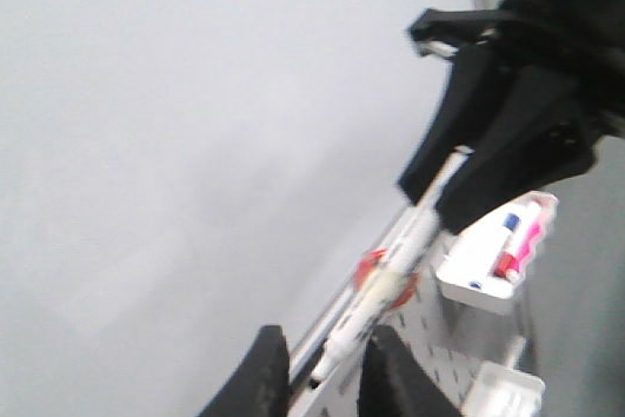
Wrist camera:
Find the left/right offset of the marker at pixel (x=360, y=309) relative to the tips of the gripper. Give it in cm. Count right as positive.
Answer: 1.7
How much more forward travel do the fingers need to be level with the marker at pixel (x=360, y=309) (cm)?
Answer: 11.7
